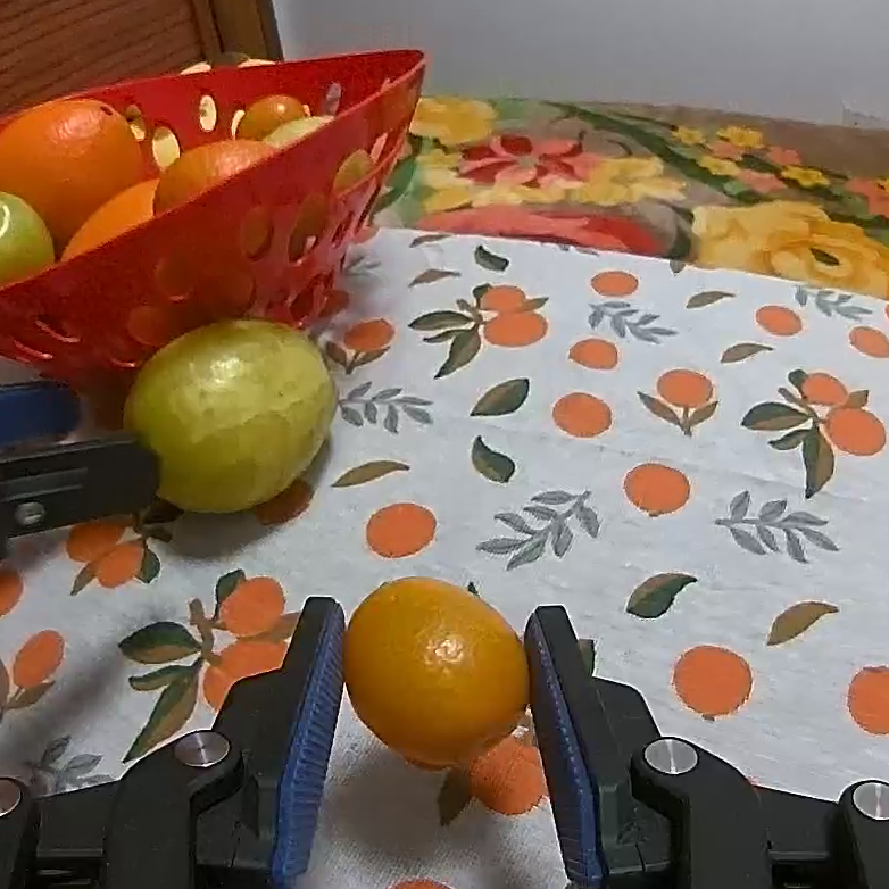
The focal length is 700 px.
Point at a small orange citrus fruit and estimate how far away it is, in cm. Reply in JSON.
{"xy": [435, 669], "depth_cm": 11.1}
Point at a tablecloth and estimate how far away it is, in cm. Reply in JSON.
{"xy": [737, 505], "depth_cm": 20.3}
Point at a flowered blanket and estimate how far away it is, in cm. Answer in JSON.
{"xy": [792, 218], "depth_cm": 87.6}
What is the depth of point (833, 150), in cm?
102.3
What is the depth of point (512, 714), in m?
0.114
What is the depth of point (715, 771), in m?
0.074
